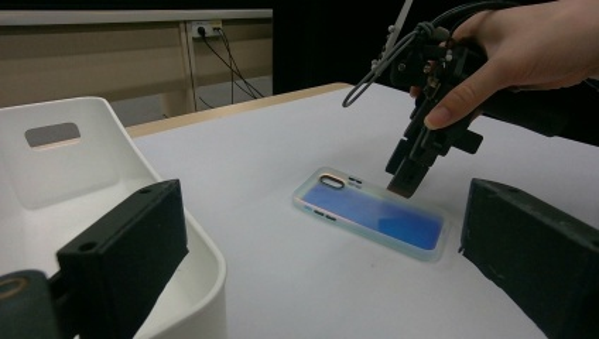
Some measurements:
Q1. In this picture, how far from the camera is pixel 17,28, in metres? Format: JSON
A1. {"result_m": 1.262}

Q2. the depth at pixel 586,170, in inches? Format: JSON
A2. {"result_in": 16.6}

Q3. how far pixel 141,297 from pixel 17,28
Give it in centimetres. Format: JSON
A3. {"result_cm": 175.1}

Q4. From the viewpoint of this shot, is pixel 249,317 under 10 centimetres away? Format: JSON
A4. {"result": false}

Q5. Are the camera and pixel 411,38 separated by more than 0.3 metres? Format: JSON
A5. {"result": false}

